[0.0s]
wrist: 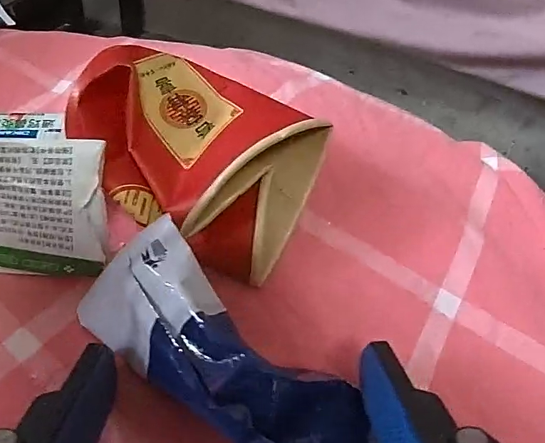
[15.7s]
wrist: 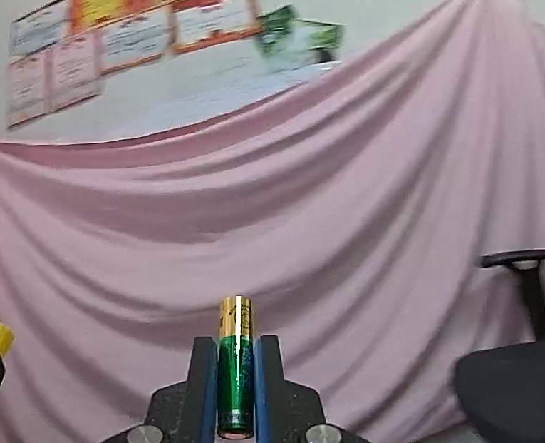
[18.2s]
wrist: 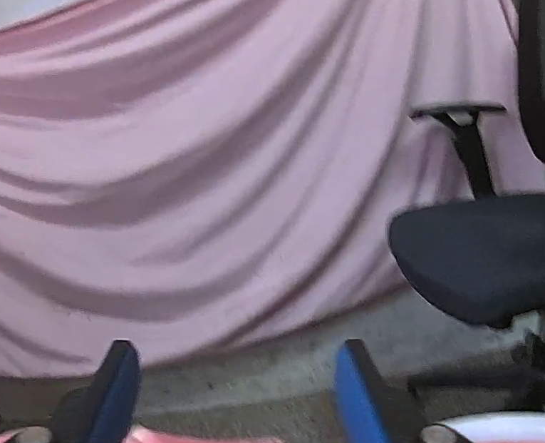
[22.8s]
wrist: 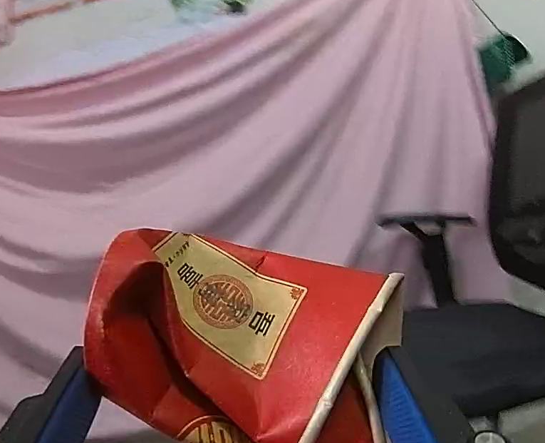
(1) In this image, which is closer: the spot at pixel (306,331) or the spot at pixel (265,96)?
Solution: spot at pixel (306,331)
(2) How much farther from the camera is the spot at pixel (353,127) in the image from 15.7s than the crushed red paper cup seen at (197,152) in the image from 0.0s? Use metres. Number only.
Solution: 0.930
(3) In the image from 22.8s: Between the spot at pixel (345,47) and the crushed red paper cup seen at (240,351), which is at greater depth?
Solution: spot at pixel (345,47)
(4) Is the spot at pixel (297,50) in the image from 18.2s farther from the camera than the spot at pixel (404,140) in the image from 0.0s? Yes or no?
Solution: yes
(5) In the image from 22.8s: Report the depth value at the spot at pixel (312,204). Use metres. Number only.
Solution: 1.030
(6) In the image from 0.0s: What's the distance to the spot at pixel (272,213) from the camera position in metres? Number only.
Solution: 0.134
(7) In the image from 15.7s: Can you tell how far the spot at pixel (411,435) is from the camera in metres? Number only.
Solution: 0.926
